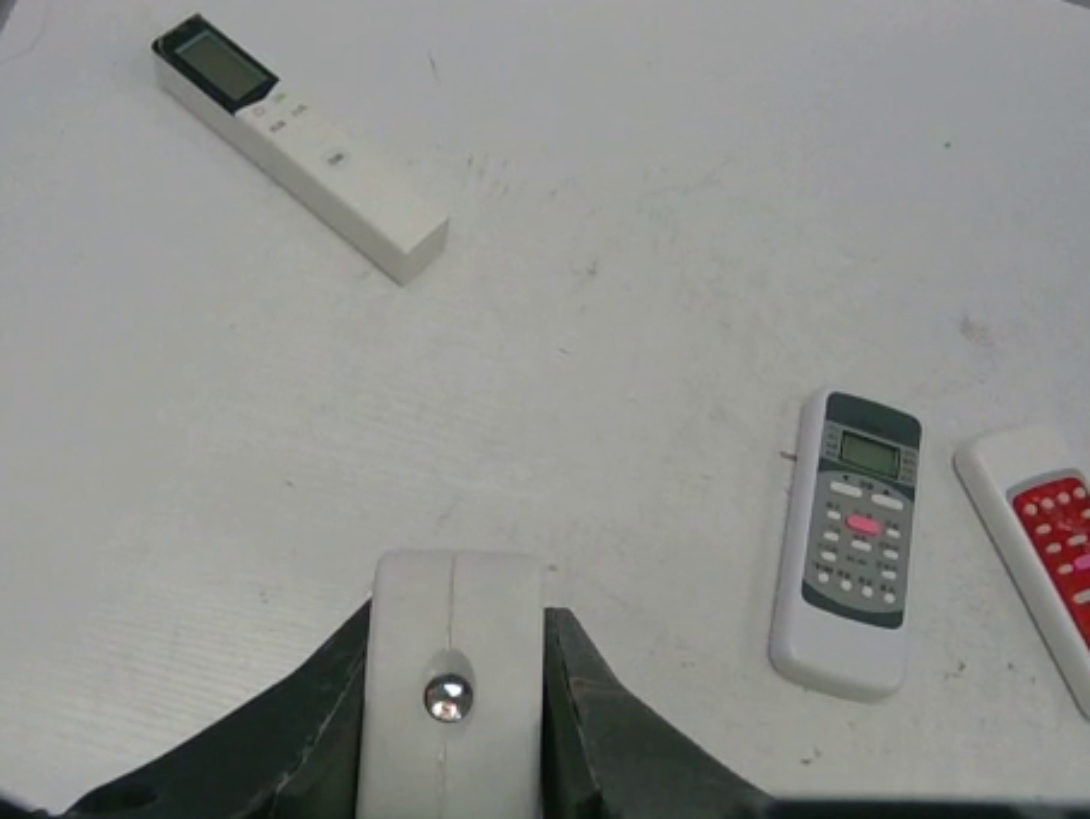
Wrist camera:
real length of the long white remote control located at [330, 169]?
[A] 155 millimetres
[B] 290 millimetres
A
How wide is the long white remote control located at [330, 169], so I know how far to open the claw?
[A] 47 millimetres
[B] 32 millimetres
B
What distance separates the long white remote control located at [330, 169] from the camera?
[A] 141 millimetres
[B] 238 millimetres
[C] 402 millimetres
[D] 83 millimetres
C
